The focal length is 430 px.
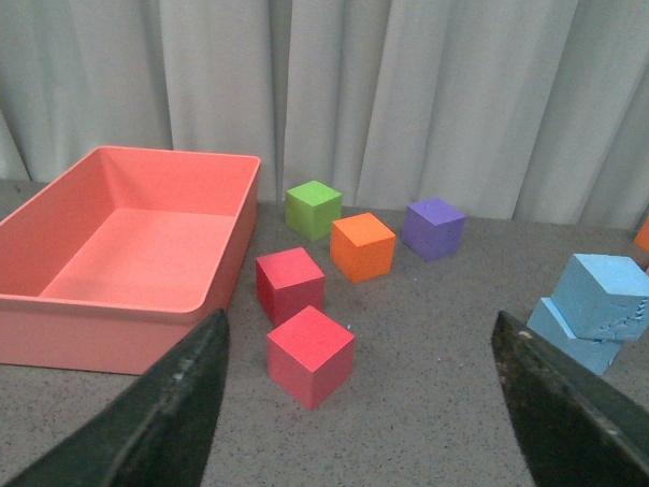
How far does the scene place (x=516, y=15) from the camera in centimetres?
55.9

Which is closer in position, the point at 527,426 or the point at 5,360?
the point at 527,426

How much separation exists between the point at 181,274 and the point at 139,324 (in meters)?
0.19

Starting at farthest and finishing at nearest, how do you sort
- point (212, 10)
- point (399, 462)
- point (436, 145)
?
point (436, 145) → point (212, 10) → point (399, 462)

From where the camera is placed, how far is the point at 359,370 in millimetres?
438

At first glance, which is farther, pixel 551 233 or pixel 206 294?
pixel 551 233

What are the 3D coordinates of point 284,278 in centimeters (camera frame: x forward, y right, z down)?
(46.1, -4.3, 3.8)

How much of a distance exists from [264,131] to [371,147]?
167 millimetres

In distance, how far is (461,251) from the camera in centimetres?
63.8

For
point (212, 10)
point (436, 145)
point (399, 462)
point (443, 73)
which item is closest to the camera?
point (399, 462)

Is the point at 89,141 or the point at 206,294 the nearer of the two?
the point at 206,294

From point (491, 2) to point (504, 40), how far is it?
0.05 meters

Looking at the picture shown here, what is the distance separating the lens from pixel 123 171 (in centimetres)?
63.9

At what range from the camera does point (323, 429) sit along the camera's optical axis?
38.0 cm

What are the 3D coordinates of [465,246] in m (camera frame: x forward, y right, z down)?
(0.651, 0.213, 0.005)

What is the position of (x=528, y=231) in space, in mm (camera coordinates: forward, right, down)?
(703, 332, -19)

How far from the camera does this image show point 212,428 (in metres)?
0.09

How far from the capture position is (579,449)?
0.237 ft

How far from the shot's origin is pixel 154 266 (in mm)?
558

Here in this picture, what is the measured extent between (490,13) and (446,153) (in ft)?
0.65

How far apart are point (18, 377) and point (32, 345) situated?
0.04 m

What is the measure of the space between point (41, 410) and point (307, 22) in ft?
1.76

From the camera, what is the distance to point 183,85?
632 millimetres
